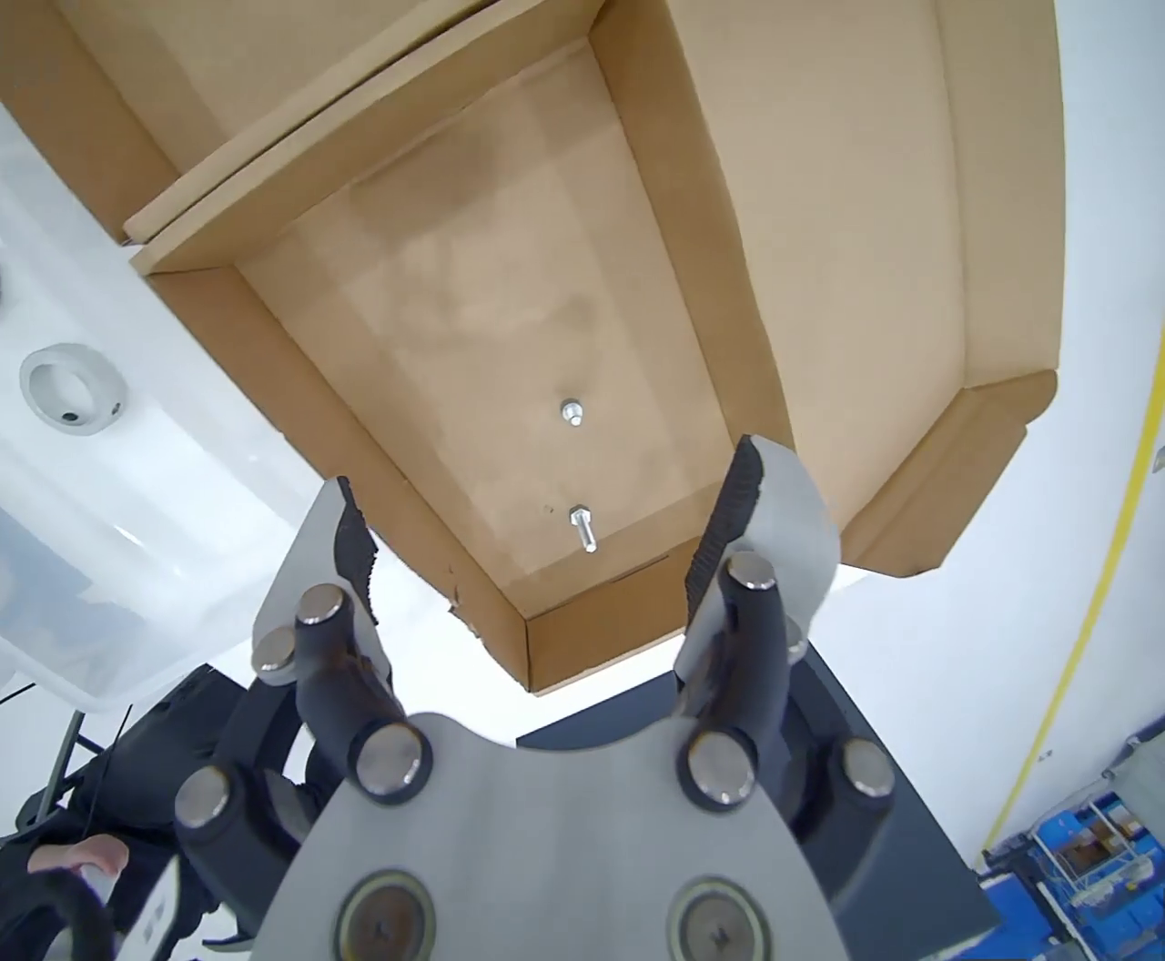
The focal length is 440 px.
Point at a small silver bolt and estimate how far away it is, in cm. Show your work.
Location: (580, 515)
Endpoints: (576, 506), (592, 552)
Apparent size = √((592 - 576)² + (552 - 506)²) = 49 px
Real size ≈ 3.4 cm
Distance = focal length · real size / apparent size = 440 · 3.4 / 49 = 30.5 cm
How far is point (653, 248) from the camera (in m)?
0.238
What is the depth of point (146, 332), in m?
0.222
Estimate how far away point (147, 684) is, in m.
0.216
